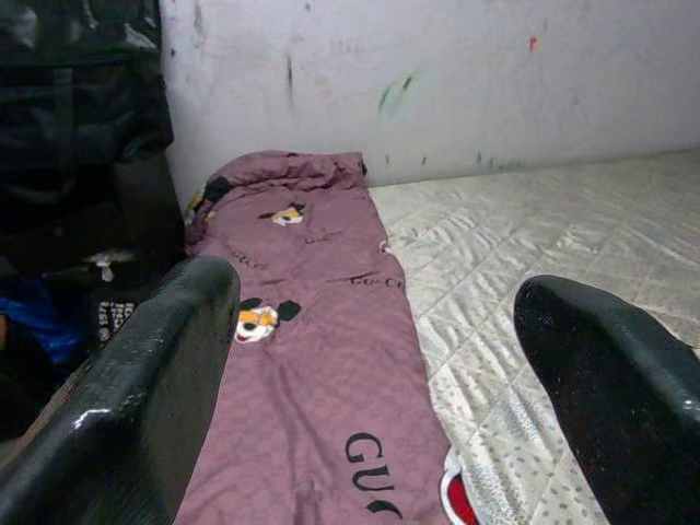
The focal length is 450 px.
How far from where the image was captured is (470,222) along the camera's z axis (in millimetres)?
1093

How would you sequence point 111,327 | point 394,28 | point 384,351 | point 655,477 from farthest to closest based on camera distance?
point 394,28
point 111,327
point 384,351
point 655,477

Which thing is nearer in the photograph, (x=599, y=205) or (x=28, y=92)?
(x=28, y=92)

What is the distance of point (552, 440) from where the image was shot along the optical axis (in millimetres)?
515

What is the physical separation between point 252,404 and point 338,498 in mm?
204

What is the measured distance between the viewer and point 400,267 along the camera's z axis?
89.4 centimetres

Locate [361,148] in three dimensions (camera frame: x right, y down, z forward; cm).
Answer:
(2.4, -34.7, 135.7)

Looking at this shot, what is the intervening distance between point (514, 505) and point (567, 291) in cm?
45.5

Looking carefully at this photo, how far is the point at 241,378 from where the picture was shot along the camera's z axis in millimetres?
622

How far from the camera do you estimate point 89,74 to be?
856 mm

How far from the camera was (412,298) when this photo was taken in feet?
2.670

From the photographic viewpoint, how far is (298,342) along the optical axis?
68.3 cm

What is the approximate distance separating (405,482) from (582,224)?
0.816 metres

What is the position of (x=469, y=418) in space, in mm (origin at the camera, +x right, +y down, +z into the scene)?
(145, 194, 555)

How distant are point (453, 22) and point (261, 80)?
0.559 meters

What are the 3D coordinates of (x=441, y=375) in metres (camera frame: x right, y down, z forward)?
(0.123, 0.158, 0.625)

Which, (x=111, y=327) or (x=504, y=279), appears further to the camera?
(x=111, y=327)

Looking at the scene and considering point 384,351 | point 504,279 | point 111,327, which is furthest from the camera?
point 111,327

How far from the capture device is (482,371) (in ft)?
2.057

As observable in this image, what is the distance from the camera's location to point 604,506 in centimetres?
7.4

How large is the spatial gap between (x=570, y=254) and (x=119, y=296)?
0.989 metres

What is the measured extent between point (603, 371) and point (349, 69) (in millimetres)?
1314
